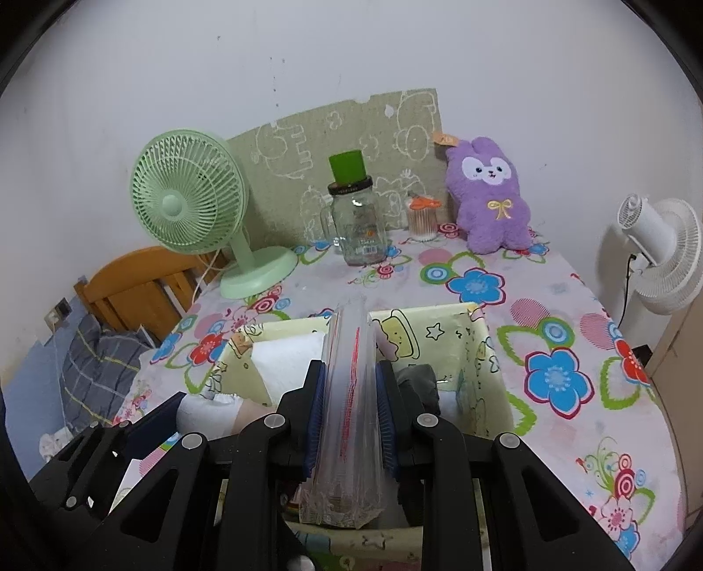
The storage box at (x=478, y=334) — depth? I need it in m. 0.155 metres.
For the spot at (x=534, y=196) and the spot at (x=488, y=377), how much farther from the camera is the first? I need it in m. 0.317 metres.
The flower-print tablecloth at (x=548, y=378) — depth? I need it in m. 0.200 metres.
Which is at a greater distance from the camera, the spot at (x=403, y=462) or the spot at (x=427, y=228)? The spot at (x=427, y=228).
